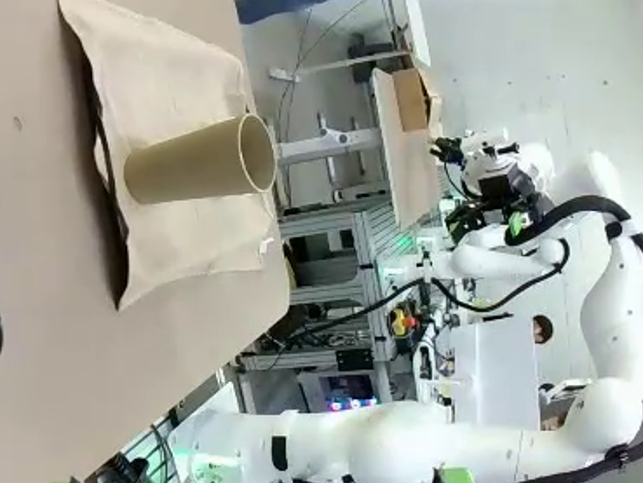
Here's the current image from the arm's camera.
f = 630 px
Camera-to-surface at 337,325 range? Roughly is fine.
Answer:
about 2.6 m
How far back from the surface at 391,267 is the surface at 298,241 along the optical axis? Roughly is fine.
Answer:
about 0.6 m
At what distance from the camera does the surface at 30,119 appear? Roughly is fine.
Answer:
about 0.6 m
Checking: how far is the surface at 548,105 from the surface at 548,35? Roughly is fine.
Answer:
about 0.5 m
